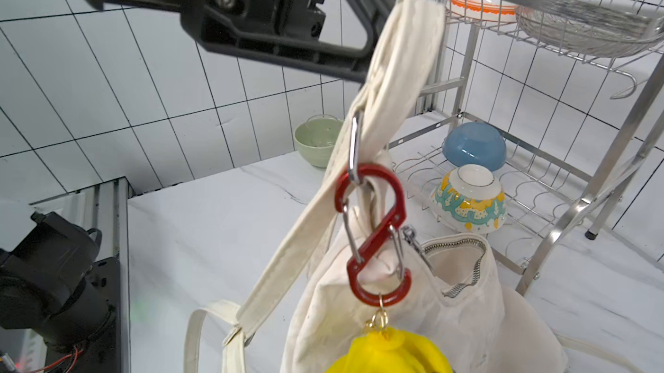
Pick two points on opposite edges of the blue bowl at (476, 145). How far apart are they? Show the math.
True size ~ 10.3 cm
Edge pixels: (445, 141), (505, 148)
Size in pixels = sqrt((505 - 445)**2 + (148 - 141)**2) = 60 px
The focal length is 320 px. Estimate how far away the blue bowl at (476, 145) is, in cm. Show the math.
Distance from the camera = focal length * true size / size in pixels = 320 * 10.3 / 60 = 54.9 cm
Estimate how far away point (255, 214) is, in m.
0.551
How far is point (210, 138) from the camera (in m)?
0.646
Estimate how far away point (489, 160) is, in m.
0.543
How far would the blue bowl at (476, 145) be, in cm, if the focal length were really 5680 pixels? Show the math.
Distance from the camera = focal length * true size / size in pixels = 5680 * 10.3 / 60 = 975.1 cm
